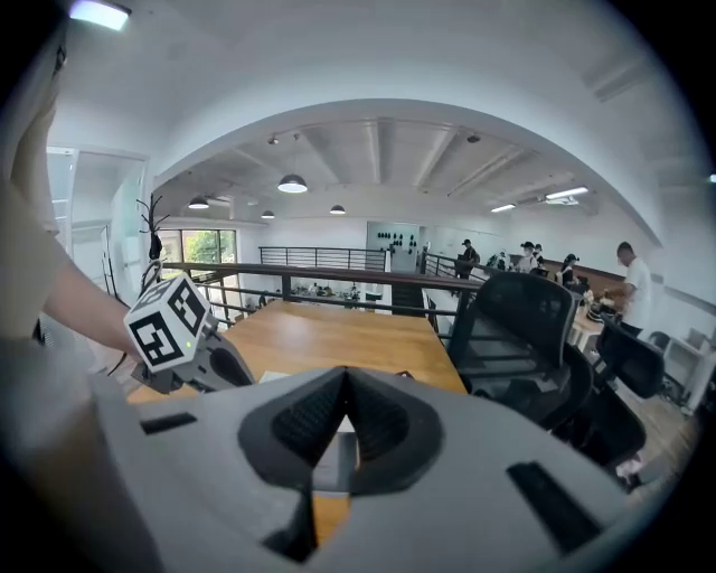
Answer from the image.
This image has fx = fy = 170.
Query: Out of pixel (359, 261) and pixel (207, 377), which one is the farther away?
Result: Pixel (359, 261)
Query: Pixel (214, 200) and pixel (223, 254): which of them is farther from the lens?
Result: Pixel (223, 254)
Query: what depth is pixel (481, 226) at
(in meters)
Result: Around 5.53 meters
